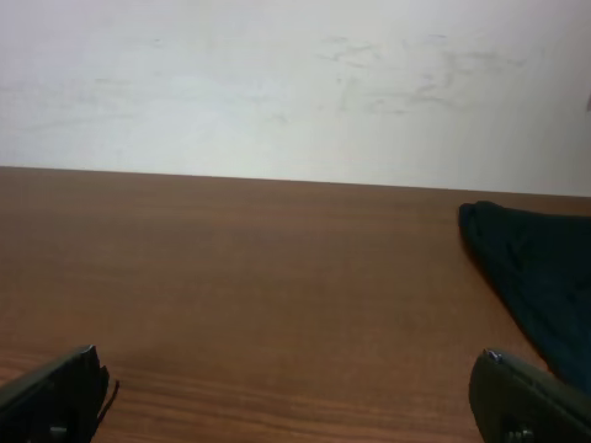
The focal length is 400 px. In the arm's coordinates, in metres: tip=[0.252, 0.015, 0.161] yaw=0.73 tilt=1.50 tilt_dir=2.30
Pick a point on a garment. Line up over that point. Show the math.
Garment: pixel (574, 295)
Going straight down, the gripper lands: below the picture
Error right in the picture ≈ 0.265 m
Error up in the picture ≈ 0.224 m
Picture right, in the arm's axes = (cos(yaw), sin(yaw)) = (cos(0.73), sin(0.73)) = (0.745, 0.667)
Picture up, in the arm's axes = (-sin(yaw), cos(yaw)) = (-0.667, 0.745)
Move = error right * picture right + error up * picture up = 0.265 * (0.745, 0.667) + 0.224 * (-0.667, 0.745) = (0.048, 0.344) m
New position = tip + move = (0.252, 0.015) + (0.048, 0.344) = (0.300, 0.359) m
Length of the move = sqrt(0.048^2 + 0.344^2) = 0.347 m
Already lined up (within 0.02 m)? 0.347 >= 0.02, so no
